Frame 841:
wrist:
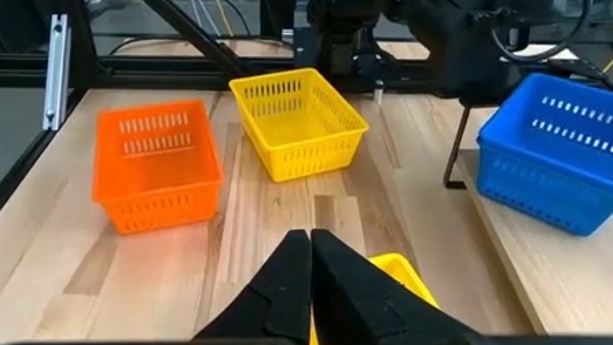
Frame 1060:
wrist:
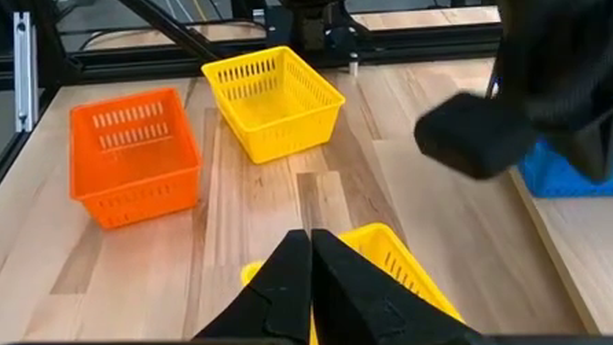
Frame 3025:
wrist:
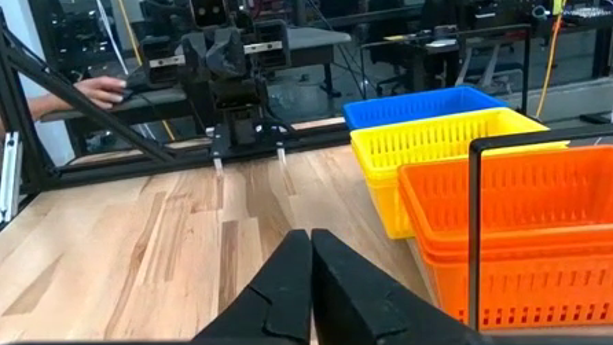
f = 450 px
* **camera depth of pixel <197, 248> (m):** 0.493
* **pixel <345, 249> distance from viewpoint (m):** 0.093
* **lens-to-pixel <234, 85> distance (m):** 0.697
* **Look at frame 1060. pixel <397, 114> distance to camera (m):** 0.544
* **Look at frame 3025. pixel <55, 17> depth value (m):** 3.240
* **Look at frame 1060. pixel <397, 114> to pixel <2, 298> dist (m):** 0.445
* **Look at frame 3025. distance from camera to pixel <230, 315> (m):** 0.064
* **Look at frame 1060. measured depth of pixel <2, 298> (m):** 0.339
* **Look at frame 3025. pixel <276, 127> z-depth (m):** 0.803
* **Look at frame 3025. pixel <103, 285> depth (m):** 0.438
